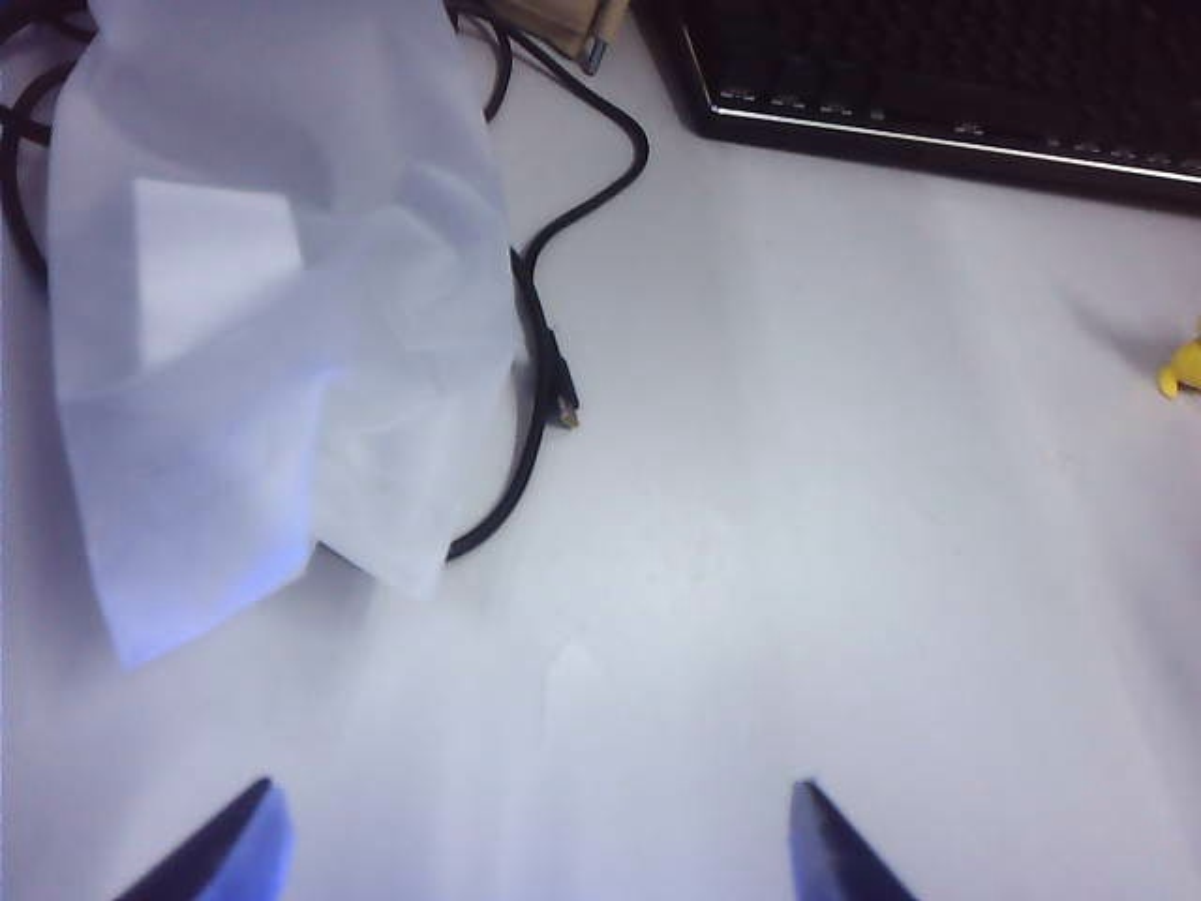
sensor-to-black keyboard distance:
42 cm.
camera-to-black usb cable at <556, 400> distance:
24 cm.
